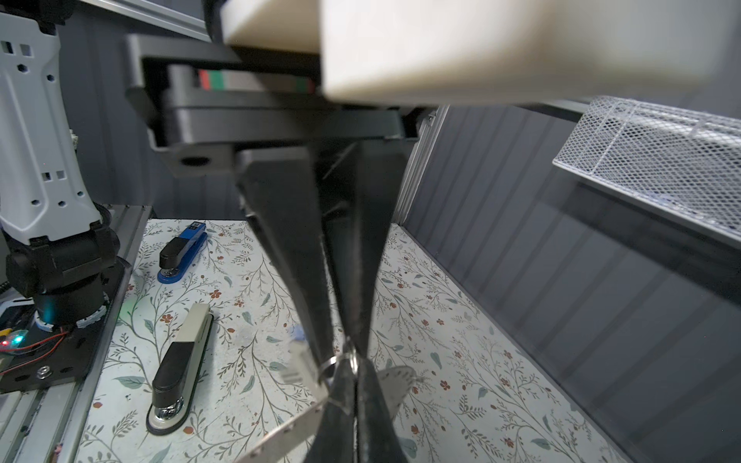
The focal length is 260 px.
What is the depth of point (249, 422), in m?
0.323
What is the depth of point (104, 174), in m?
0.562
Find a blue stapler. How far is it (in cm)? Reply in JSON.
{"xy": [182, 253], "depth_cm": 47.4}
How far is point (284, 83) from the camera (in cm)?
7.8
